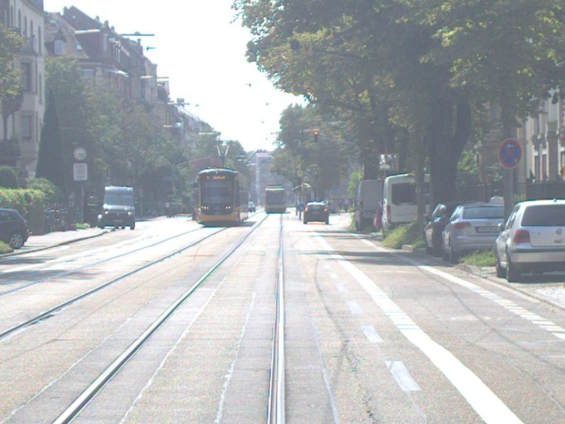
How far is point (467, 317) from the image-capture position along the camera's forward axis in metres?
27.4

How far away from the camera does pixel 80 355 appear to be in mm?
20736

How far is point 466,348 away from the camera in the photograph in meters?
22.1

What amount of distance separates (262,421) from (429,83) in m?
52.0

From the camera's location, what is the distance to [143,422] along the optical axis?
583 inches

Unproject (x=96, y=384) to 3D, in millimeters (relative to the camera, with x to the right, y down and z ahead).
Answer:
(-1518, 1401, 17836)

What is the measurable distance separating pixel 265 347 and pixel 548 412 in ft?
20.9

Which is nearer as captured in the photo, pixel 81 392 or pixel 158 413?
pixel 158 413

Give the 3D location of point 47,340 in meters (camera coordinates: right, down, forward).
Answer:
(-2.46, 1.34, 22.91)

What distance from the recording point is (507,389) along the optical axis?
1709cm

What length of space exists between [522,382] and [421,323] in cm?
826

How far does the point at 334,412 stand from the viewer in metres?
15.5

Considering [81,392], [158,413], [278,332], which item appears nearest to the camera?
[158,413]

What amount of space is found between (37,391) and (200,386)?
1.36 m

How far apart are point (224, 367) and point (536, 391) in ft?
10.8

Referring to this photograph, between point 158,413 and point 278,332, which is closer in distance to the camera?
point 158,413

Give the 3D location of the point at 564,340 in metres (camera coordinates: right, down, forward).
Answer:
(3.04, 1.38, 23.61)

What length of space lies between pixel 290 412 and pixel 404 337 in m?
7.73

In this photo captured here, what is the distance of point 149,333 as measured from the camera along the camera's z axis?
24.1 m

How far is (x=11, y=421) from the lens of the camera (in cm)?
1495

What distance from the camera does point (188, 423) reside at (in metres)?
14.7

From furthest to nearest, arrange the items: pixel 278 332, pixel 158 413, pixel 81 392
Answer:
1. pixel 278 332
2. pixel 81 392
3. pixel 158 413
